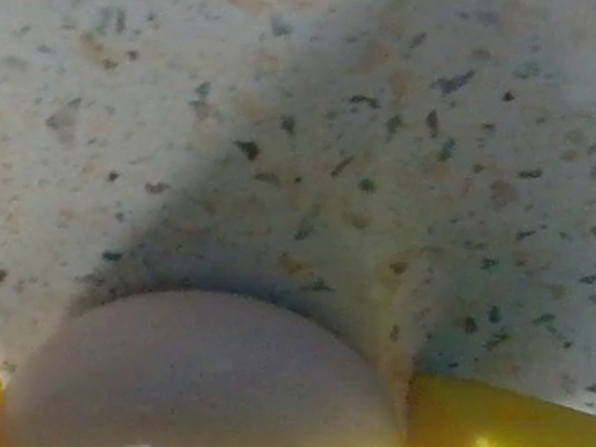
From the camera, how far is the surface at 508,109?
Approx. 7.5cm
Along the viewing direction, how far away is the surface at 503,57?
Approx. 7.2cm
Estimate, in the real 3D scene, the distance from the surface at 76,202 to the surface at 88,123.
Approx. 1.0cm
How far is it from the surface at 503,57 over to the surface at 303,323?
Approx. 3.5cm
